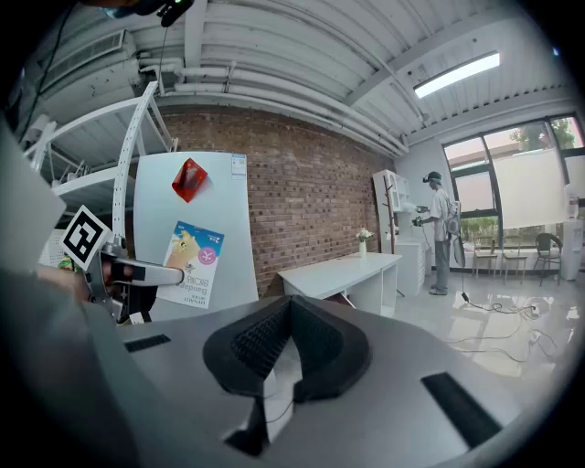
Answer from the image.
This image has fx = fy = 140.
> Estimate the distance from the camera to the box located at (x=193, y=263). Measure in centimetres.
approx. 19.1 cm
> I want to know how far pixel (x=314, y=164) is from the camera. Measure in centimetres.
approx. 153.0 cm
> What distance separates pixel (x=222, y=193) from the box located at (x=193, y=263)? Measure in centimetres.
approx. 45.2 cm
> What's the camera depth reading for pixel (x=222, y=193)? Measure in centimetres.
approx. 55.4 cm
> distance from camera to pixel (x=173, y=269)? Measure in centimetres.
approx. 17.1 cm
